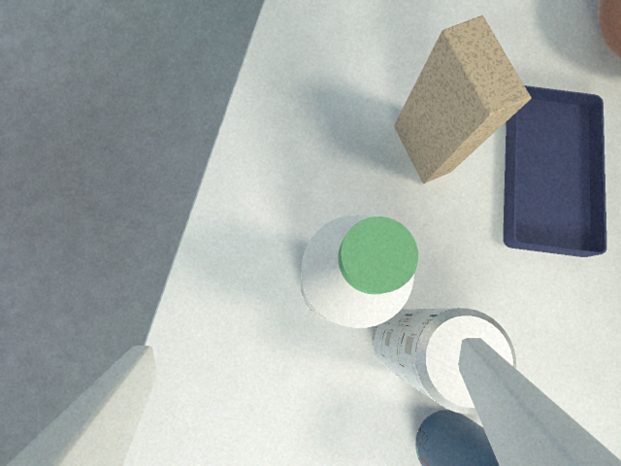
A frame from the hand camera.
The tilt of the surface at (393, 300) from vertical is 24 degrees.
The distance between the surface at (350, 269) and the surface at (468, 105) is 16.1cm.
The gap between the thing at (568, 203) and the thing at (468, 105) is 5.0cm.
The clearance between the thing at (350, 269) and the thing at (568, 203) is 12.6cm.
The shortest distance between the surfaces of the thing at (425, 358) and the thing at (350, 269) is 1.6cm.
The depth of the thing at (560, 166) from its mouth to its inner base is 1.6cm.
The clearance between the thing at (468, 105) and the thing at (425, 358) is 11.5cm.
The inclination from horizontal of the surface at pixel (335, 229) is 66 degrees.
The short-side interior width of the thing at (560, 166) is 7.6cm.
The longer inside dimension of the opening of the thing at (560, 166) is 14.6cm.
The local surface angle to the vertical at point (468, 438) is 0 degrees.
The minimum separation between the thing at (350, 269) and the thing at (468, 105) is 9.3cm.
